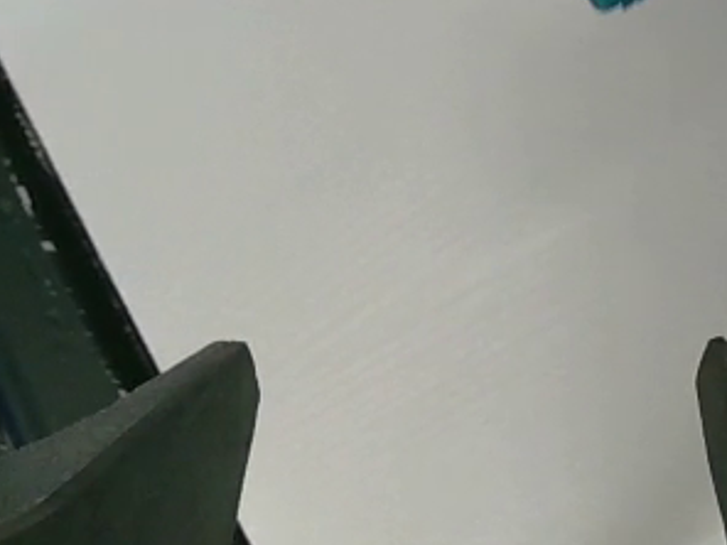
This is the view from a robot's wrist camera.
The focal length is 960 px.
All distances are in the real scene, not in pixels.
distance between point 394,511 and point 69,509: 306 mm.
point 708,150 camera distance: 332 mm.
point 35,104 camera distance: 450 mm.
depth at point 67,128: 443 mm.
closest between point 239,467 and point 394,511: Point 239,467.
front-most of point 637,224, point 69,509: Point 69,509.
